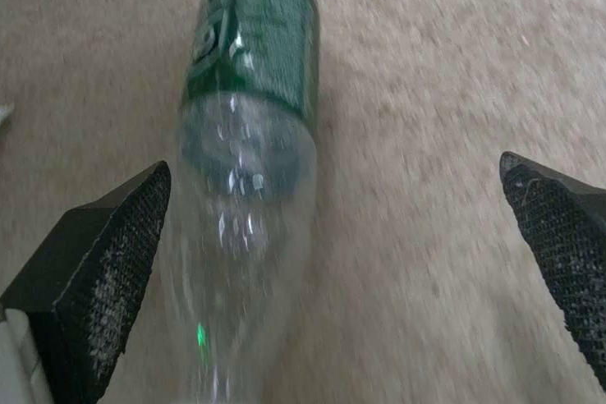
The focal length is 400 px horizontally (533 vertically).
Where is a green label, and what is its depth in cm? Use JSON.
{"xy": [258, 29], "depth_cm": 15.7}
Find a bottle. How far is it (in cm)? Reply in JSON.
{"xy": [241, 205], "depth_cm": 14.6}
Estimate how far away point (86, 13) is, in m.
0.267
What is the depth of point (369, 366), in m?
0.165
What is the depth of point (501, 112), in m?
0.215
